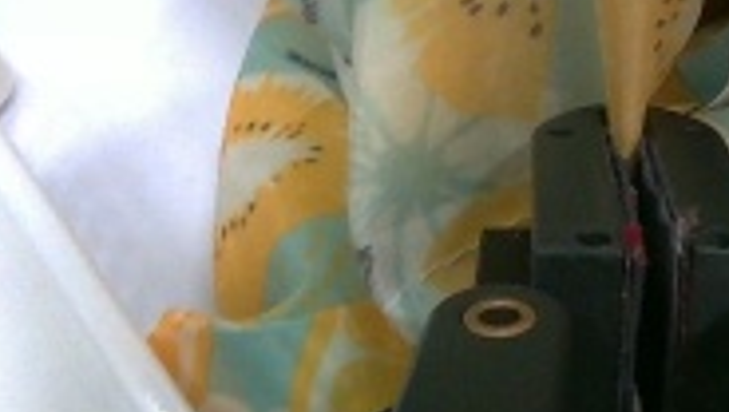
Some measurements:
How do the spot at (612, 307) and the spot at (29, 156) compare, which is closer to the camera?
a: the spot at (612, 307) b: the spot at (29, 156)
a
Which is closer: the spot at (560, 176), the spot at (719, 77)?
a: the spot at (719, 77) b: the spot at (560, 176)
b
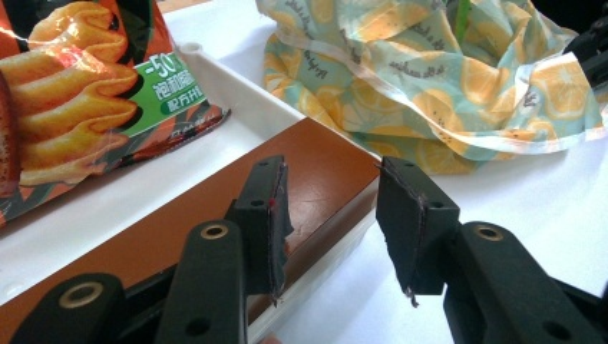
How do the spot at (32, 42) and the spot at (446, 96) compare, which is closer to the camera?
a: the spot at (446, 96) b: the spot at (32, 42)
b
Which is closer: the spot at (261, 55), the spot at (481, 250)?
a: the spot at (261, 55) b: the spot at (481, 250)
b
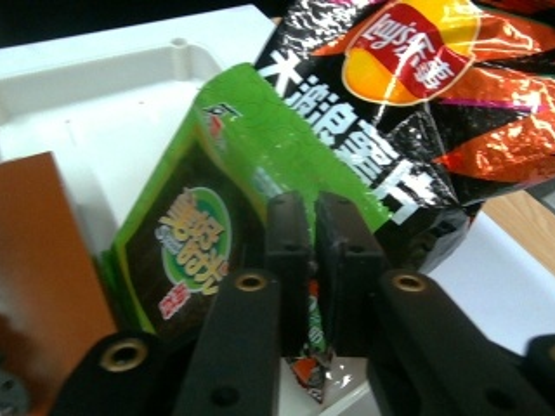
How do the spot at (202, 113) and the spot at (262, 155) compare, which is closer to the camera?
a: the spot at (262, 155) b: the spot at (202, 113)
a
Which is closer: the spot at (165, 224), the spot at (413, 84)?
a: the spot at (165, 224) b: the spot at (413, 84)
b
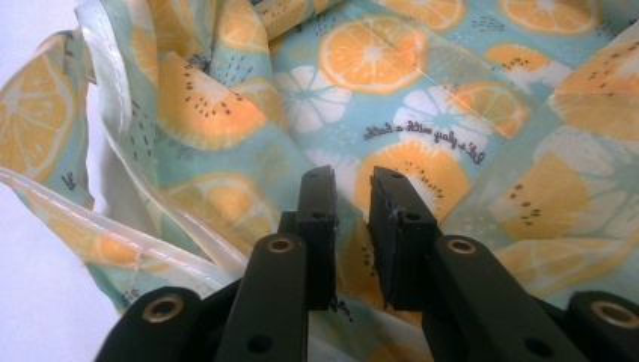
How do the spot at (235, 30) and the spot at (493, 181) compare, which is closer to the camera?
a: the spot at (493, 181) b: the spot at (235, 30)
a
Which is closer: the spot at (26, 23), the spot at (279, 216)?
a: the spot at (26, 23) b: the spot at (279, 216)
b
